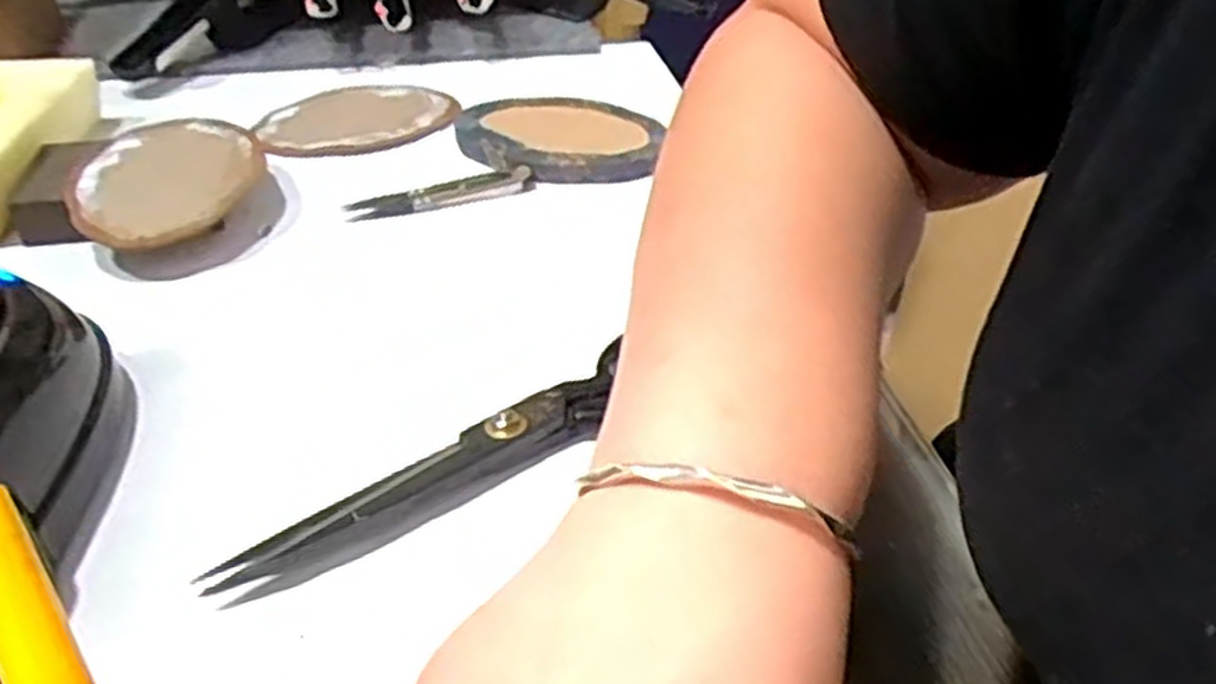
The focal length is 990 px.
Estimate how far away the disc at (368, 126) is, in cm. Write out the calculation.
Endpoints: (250, 131), (461, 106)
Actual size ≈ 13.5 cm
Size in pixels = √((461 − 250)² + (131 − 106)²) = 212 px
Depth = focal length × actual size / size in pixels = 990 × 13.5 / 212 = 63.0 cm
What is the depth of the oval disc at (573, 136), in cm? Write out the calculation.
Endpoints: (455, 137), (664, 137)
Actual size ≈ 12.6 cm
Size in pixels = 664 − 455 = 209 px
Depth = focal length × actual size / size in pixels = 990 × 12.6 / 209 = 59.7 cm
